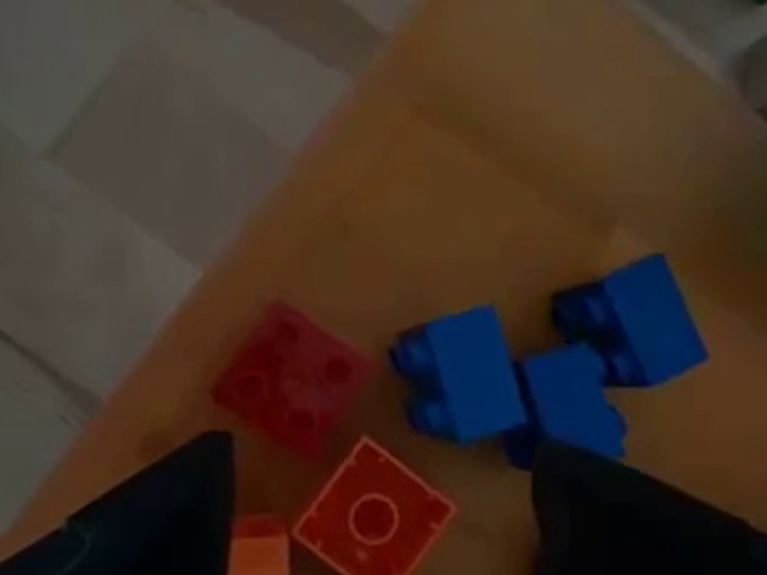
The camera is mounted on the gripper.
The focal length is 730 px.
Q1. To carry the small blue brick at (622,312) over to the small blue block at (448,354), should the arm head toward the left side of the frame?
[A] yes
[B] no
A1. [A] yes

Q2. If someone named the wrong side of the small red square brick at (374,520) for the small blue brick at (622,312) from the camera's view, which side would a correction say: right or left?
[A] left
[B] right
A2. [B] right

